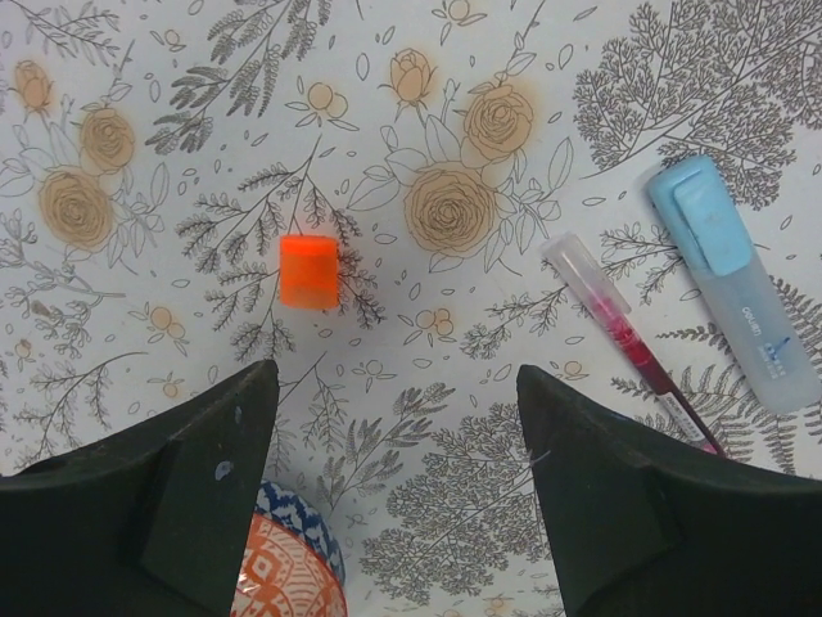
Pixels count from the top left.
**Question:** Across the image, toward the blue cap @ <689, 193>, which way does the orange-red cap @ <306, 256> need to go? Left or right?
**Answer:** right

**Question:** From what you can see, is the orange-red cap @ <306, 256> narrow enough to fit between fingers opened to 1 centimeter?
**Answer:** nope

